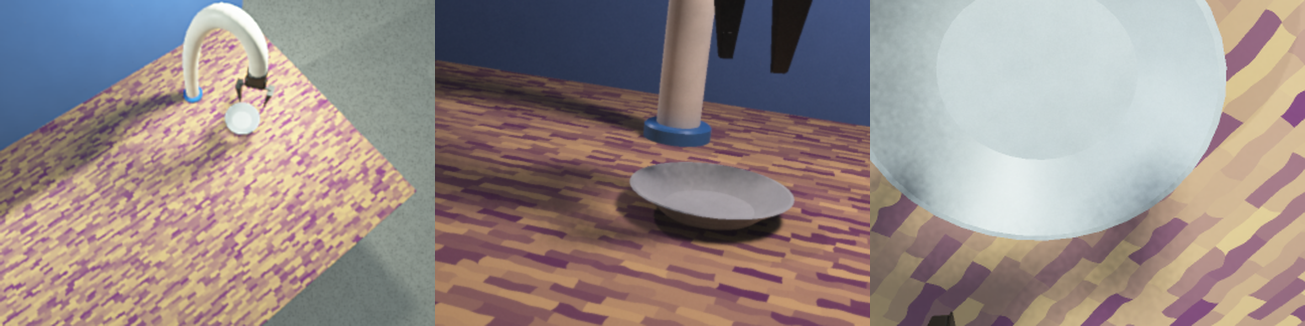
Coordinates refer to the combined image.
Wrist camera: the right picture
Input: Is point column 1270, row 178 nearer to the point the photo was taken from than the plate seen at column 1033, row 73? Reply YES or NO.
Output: NO
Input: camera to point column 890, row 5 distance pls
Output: Close to 22.9 cm.
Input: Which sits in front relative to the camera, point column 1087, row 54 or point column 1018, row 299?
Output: It's point column 1087, row 54.
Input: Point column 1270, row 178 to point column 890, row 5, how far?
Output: My estimate is 19.4 cm.
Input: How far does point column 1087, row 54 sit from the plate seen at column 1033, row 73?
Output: Looks like 2.4 cm.
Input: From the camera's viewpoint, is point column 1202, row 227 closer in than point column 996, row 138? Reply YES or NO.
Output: NO
